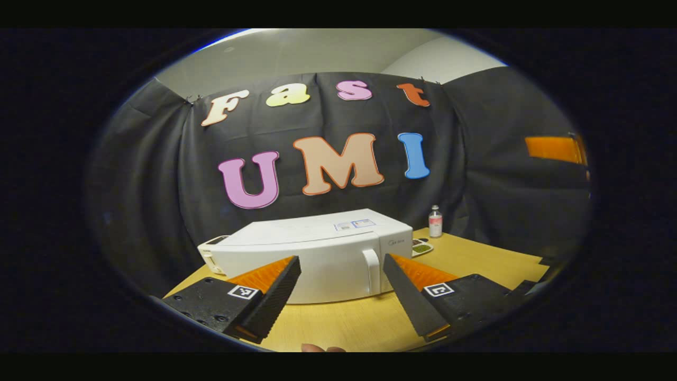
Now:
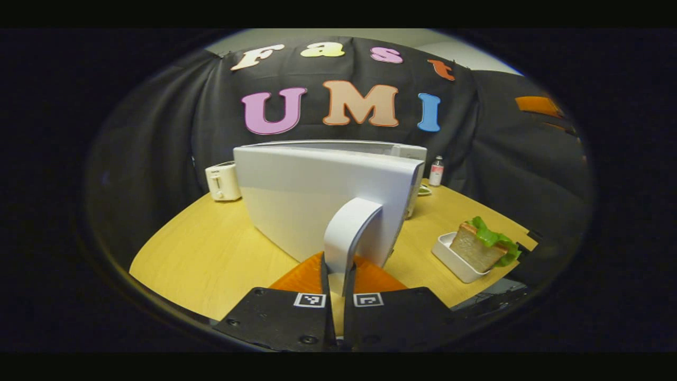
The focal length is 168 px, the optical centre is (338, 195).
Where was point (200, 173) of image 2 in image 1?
[196, 247]
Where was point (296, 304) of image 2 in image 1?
on the gripper
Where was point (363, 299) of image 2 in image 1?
on the gripper
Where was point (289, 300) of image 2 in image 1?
on the gripper
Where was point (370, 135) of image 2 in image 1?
[356, 198]
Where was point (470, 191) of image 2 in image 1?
[475, 226]
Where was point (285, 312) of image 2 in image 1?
on the gripper
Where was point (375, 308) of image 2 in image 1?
on the gripper
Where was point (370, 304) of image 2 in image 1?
on the gripper
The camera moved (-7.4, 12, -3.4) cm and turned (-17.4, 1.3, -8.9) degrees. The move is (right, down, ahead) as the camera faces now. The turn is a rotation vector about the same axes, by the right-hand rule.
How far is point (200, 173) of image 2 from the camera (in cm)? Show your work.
In image 1: (196, 247)
Lens distortion: too large to triangulate
Estimated depth ≈ 69.1 cm
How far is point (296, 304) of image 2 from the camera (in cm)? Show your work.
In image 1: it moves with the camera, so can't triangulate
Estimated depth ≈ 6.7 cm
